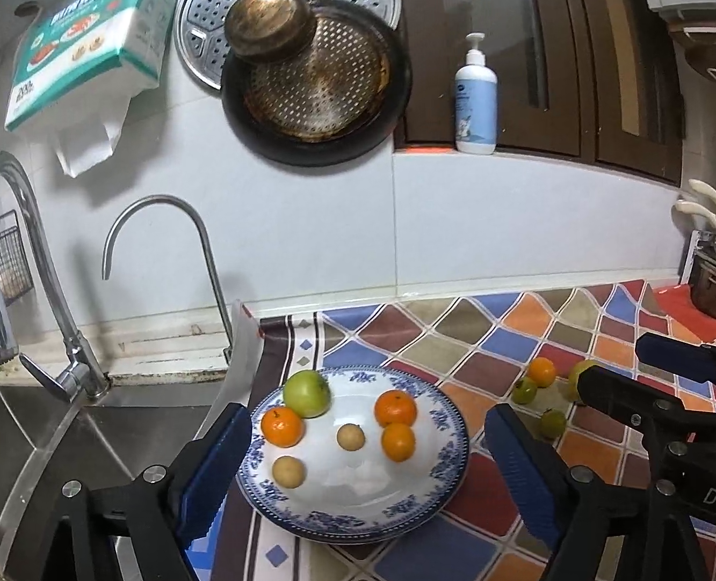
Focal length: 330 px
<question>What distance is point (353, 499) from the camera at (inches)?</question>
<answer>Roughly 9.0 in</answer>
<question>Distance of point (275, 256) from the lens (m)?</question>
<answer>Roughly 0.440 m</answer>
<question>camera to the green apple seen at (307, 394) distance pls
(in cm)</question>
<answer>Roughly 30.6 cm</answer>
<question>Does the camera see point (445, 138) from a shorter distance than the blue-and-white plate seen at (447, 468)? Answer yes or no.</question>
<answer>No</answer>
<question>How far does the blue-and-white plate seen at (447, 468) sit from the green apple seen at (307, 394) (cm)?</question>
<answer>Roughly 14.8 cm</answer>
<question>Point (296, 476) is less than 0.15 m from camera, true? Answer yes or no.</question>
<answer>No</answer>
